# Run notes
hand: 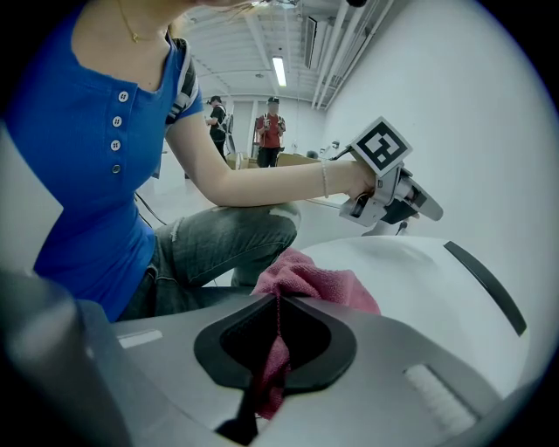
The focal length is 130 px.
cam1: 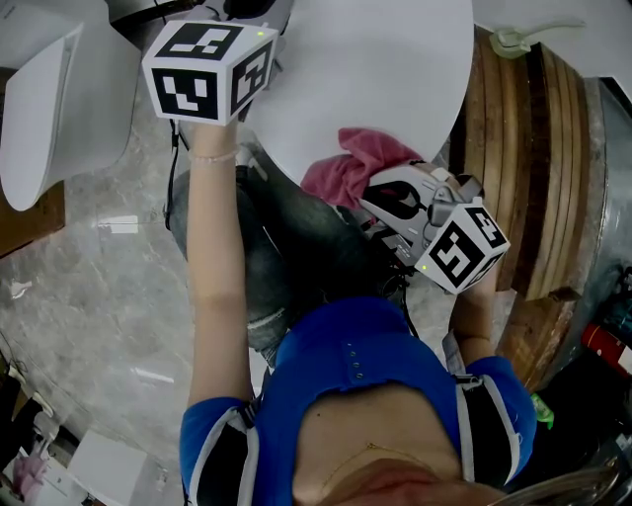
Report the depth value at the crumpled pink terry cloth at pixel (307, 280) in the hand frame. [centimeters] 8.2
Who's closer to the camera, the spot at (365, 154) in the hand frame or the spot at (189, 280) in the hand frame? spot at (365, 154) in the hand frame
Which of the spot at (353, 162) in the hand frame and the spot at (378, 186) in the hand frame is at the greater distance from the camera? spot at (353, 162) in the hand frame
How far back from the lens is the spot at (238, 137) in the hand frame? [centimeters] 397.5
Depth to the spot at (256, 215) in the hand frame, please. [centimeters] 26.3
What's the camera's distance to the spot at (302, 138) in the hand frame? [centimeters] 364.5
